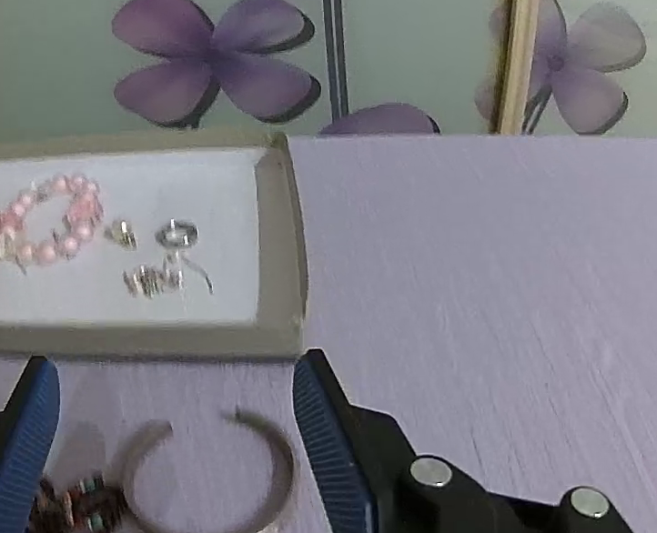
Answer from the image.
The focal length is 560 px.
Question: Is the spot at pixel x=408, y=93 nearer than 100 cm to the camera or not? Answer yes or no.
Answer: yes

